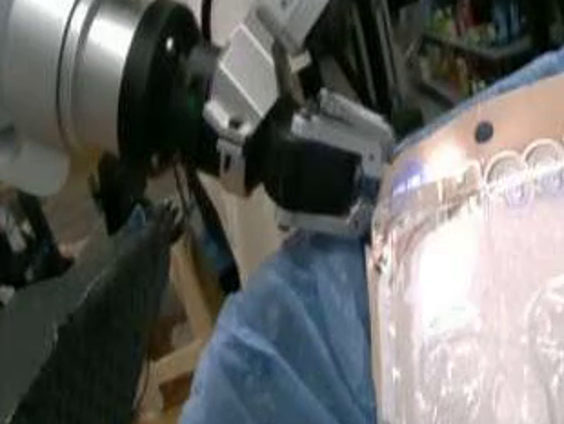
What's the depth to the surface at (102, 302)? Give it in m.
Approximately 0.094 m.
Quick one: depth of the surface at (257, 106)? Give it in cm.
Approximately 25.9 cm.
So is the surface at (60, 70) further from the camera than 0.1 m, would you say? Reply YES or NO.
YES.
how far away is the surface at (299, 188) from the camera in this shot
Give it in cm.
Approximately 25.5 cm.
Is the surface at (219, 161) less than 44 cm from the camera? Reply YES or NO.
YES.
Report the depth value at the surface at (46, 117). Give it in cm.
Approximately 28.9 cm.
